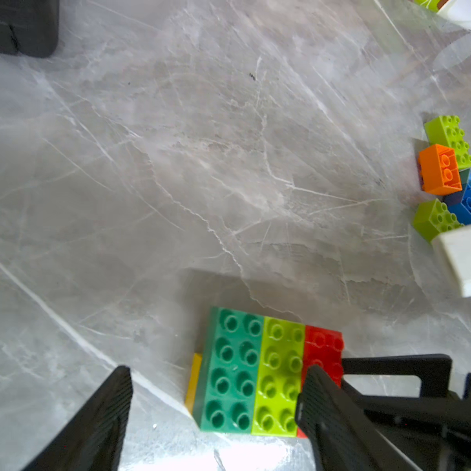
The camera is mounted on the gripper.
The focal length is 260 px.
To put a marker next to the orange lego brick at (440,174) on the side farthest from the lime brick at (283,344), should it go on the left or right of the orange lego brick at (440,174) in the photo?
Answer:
right
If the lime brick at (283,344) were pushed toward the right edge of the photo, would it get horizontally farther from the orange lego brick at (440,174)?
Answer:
no
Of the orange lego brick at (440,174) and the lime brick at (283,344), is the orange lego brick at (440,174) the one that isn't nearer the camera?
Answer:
yes
